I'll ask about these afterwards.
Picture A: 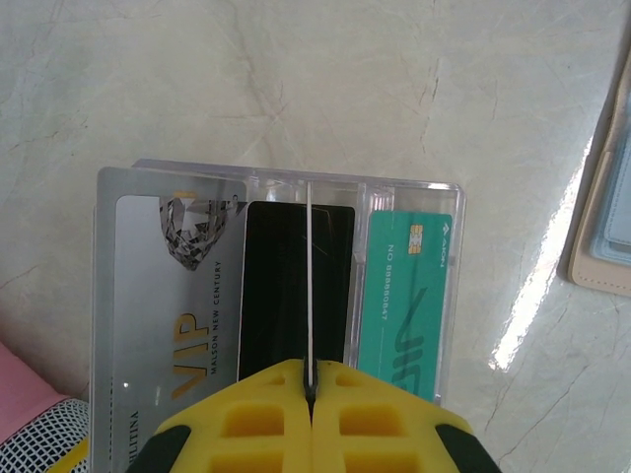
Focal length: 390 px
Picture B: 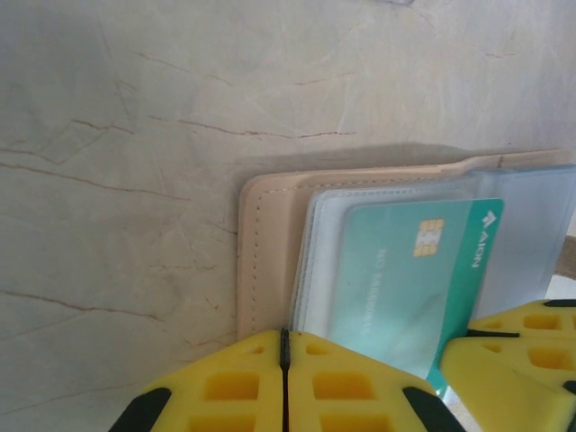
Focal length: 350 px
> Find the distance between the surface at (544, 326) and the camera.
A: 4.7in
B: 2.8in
A
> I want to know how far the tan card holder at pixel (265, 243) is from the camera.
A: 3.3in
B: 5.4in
A
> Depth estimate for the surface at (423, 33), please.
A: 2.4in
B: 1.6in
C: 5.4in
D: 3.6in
D
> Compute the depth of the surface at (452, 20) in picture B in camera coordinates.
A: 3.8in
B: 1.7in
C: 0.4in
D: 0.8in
A
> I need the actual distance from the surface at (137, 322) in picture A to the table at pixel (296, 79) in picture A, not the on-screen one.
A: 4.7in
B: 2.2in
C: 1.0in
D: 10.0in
A
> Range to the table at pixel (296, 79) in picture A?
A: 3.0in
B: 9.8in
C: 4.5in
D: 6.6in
D
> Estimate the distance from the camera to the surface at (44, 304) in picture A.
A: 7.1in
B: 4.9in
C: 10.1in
A
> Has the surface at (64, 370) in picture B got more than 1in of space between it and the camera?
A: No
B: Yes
B
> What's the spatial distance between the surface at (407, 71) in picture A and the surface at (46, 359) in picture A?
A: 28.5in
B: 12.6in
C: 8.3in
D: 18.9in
C
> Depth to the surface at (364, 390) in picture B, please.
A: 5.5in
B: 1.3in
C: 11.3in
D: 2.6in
D
